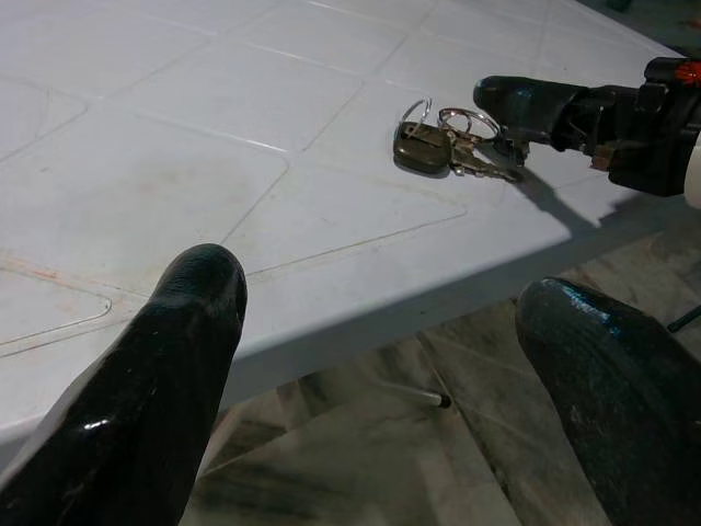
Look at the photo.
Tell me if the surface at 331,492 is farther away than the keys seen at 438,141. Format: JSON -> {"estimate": true}
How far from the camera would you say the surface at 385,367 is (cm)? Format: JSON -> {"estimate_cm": 96.3}
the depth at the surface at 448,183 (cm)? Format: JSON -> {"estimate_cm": 24.6}
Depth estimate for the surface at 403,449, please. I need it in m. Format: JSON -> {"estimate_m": 0.872}
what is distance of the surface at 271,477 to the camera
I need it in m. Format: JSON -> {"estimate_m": 0.822}
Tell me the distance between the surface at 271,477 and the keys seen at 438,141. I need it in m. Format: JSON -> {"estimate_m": 0.762}
